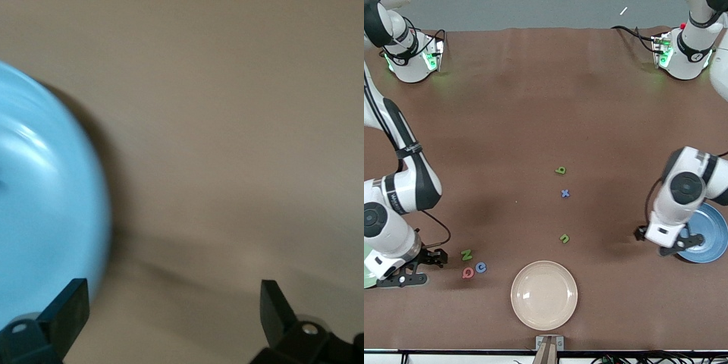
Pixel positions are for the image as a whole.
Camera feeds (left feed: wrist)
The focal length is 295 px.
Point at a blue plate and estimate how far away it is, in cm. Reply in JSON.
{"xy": [24, 242], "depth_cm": 20.2}
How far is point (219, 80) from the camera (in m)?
0.192
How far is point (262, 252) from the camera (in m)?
0.194
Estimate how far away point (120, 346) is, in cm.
20.4
